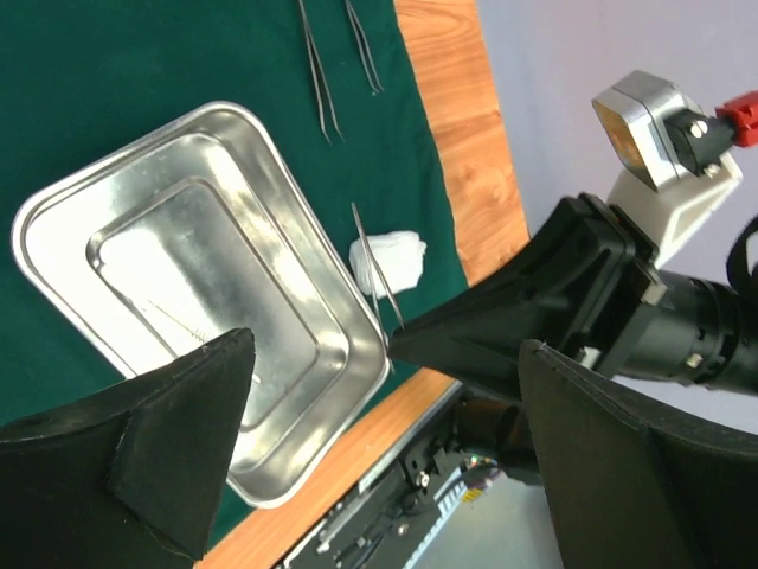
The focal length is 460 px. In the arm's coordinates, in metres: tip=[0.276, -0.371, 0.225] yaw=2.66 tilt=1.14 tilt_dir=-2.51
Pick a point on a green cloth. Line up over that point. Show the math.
Green cloth: pixel (98, 71)
Going straight down, the gripper lands at: (161, 329)
Gap right in the image ~ -0.049 m
Gap up in the image ~ 0.152 m
Image right, in the arm's axes = (cos(yaw), sin(yaw)) = (cos(2.66), sin(2.66)) = (-0.886, 0.463)
Image up, in the arm's axes = (-sin(yaw), cos(yaw)) = (-0.463, -0.886)
Move = gap right * image right + gap up * image up = -0.049 * (-0.886, 0.463) + 0.152 * (-0.463, -0.886) = (-0.027, -0.157) m
Goal = tip + move = (0.276, -0.371) + (-0.027, -0.157) = (0.249, -0.528) m
Length of the move = sqrt((-0.027)**2 + (-0.157)**2) = 0.159 m
Already lined up (within 0.02 m)? 0.159 >= 0.02, so no
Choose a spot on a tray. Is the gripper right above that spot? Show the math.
Tray: pixel (185, 240)
Going straight down, the gripper lands at: (161, 329)
Gap right in the image ~ 0.011 m
Gap up in the image ~ 0.060 m
Image right, in the arm's axes = (cos(yaw), sin(yaw)) = (cos(2.66), sin(2.66)) = (-0.886, 0.463)
Image up, in the arm's axes = (-sin(yaw), cos(yaw)) = (-0.463, -0.886)
Move = gap right * image right + gap up * image up = 0.011 * (-0.886, 0.463) + 0.060 * (-0.463, -0.886) = (-0.038, -0.048) m
Goal = tip + move = (0.276, -0.371) + (-0.038, -0.048) = (0.238, -0.419) m
Length of the move = sqrt((-0.038)**2 + (-0.048)**2) = 0.061 m
Lined up (within 0.02 m)? 0.061 >= 0.02, so no
